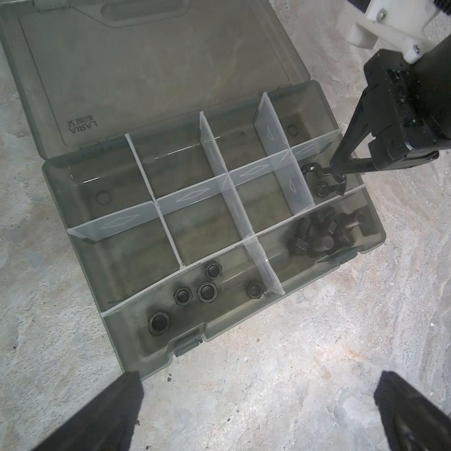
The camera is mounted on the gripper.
The side offset from the fingertips to the lid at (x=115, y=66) works out to 16.8 cm to the left.
Seen from the wrist camera, the lid sits off the gripper axis vertically, at 12.0 cm up.
